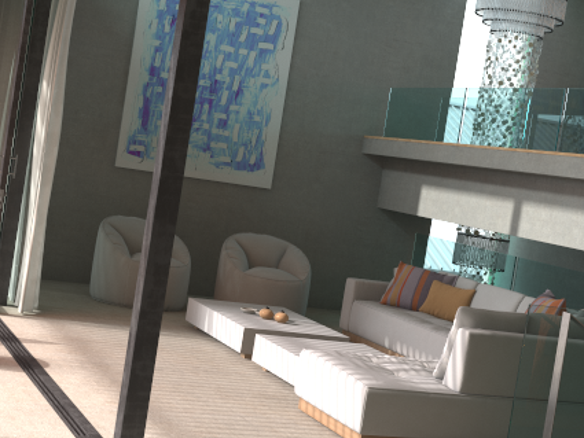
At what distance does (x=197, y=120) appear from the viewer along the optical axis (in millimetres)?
12670

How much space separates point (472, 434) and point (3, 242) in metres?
4.69

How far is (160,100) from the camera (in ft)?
41.0

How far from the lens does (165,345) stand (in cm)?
941

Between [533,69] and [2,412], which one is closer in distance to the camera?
[2,412]

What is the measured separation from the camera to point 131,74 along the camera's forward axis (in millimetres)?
12361

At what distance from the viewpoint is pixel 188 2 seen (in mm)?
5954

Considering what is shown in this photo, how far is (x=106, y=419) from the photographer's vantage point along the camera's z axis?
667 centimetres

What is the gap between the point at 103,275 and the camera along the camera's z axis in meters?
11.2

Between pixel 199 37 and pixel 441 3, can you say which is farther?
pixel 441 3

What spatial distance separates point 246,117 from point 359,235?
188cm

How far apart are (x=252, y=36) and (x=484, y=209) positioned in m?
3.19

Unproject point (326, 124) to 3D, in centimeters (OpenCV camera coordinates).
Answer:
(38, -104, 1325)

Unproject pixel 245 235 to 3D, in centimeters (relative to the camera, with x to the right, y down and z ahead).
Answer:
(-47, 16, 1216)

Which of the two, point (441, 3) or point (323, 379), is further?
point (441, 3)

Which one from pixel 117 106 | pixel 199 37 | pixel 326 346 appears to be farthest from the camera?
pixel 117 106

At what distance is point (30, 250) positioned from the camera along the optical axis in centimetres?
979

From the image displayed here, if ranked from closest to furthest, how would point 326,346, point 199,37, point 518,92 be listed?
point 199,37 → point 326,346 → point 518,92

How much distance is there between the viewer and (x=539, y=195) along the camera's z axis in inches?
420

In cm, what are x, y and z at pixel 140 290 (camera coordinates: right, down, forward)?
(-75, 35, 604)

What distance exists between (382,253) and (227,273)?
103 inches

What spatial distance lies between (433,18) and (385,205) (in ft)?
7.17

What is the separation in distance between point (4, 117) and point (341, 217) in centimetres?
464
